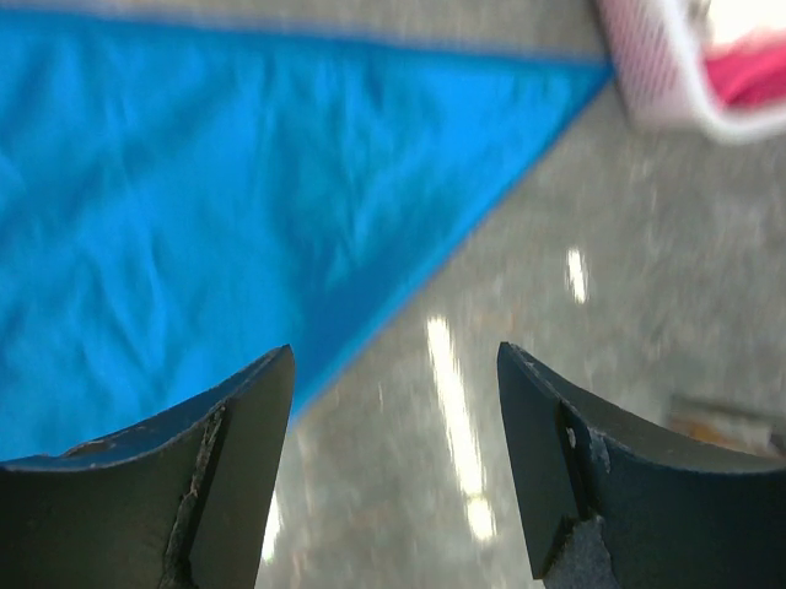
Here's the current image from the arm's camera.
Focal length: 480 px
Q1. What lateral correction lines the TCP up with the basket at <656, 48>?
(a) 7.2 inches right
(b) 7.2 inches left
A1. a

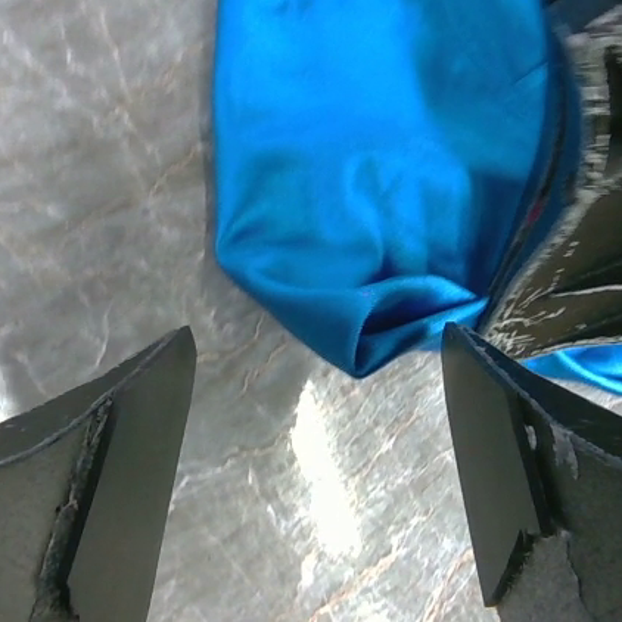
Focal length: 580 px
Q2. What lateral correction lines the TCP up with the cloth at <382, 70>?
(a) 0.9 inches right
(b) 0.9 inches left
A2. a

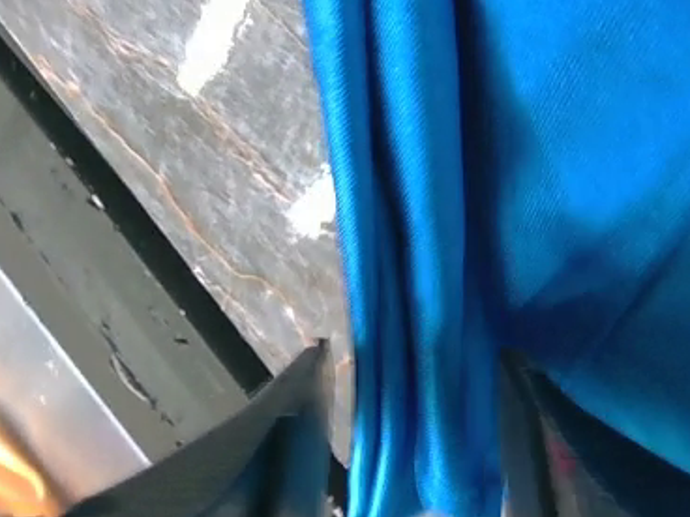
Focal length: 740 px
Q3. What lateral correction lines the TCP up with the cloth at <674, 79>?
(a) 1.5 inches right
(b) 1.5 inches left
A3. a

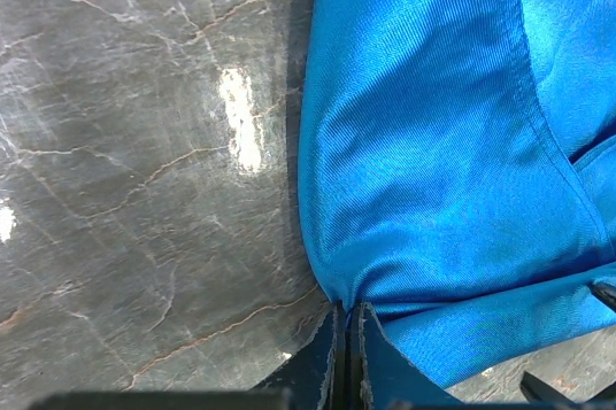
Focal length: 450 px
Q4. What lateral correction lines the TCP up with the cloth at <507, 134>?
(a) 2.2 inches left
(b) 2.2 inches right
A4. b

